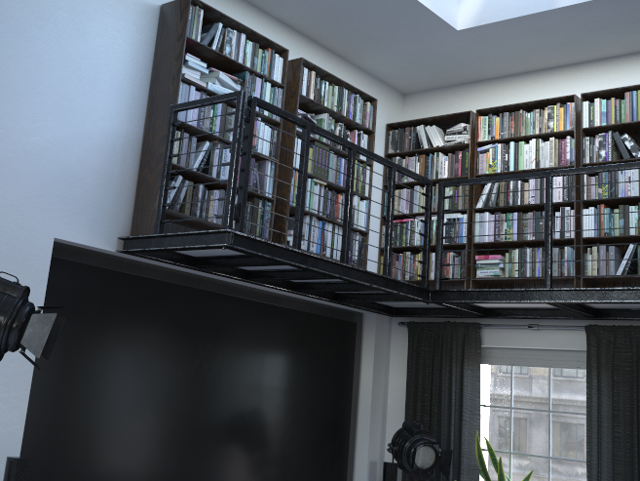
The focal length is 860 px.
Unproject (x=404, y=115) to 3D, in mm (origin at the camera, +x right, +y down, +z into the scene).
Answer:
(800, -1179, 8142)

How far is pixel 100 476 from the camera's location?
5.34m

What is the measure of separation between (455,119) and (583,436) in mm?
2773

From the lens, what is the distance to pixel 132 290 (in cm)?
559

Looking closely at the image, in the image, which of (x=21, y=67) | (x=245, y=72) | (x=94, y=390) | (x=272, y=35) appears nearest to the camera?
(x=21, y=67)

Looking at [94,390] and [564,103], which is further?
[564,103]

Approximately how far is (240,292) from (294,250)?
1.28m

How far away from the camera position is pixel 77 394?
522 centimetres

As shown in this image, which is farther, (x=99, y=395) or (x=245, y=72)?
(x=245, y=72)

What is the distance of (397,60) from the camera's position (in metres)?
7.38

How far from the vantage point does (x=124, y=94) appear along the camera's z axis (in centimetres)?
544

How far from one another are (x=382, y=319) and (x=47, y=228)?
11.6 ft

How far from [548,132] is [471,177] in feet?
2.43

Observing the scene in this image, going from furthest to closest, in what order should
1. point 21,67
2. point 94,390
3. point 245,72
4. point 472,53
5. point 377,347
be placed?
1. point 377,347
2. point 472,53
3. point 245,72
4. point 94,390
5. point 21,67

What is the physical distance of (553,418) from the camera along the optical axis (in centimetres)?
693

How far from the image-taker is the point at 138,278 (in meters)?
5.64

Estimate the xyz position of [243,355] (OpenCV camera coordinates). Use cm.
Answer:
(-57, 84, 640)

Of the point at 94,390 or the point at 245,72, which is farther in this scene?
the point at 245,72

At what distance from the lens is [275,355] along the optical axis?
670 cm

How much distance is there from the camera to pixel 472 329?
23.6 feet

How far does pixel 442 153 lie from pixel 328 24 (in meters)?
1.59

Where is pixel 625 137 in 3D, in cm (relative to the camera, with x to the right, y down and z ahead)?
(229, -78, 655)

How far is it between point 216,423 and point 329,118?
8.02ft
